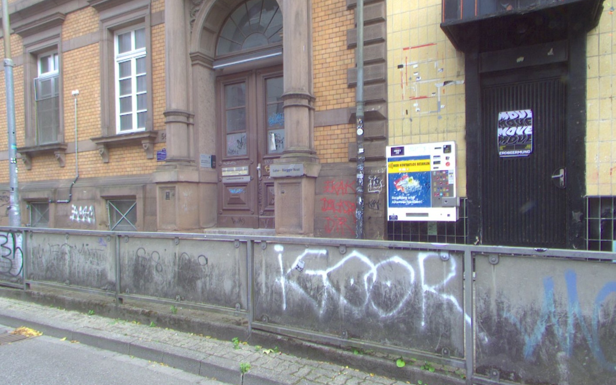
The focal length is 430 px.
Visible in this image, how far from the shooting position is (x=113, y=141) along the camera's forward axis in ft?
30.4

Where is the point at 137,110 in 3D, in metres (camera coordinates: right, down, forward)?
(-3.80, -1.75, 9.44)

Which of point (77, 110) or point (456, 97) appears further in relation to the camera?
point (77, 110)

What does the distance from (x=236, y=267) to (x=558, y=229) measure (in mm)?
4275

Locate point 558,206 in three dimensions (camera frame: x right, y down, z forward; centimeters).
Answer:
(327, 19, 572)

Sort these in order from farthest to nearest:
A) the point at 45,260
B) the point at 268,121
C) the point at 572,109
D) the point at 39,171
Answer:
the point at 39,171 → the point at 268,121 → the point at 45,260 → the point at 572,109

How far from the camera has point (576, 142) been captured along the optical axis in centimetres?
551

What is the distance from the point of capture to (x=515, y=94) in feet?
19.7

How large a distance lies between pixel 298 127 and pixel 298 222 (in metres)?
1.45

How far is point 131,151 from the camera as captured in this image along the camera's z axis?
30.2 ft

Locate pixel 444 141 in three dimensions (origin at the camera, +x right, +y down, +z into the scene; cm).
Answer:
(195, -69, 623)

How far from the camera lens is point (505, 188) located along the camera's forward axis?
6.04 m

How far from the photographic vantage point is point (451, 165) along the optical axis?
18.8 feet

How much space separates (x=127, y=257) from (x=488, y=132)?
5094 millimetres

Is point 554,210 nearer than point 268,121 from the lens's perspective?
Yes

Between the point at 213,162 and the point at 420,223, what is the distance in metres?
4.42

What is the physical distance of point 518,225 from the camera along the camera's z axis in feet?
19.5

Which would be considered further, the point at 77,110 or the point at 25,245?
the point at 77,110

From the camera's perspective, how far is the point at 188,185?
26.4 feet

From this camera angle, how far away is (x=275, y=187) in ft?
26.6

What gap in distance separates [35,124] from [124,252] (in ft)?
26.0

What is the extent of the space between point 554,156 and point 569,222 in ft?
2.78

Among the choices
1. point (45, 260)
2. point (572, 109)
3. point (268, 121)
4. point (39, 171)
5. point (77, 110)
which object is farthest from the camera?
point (39, 171)
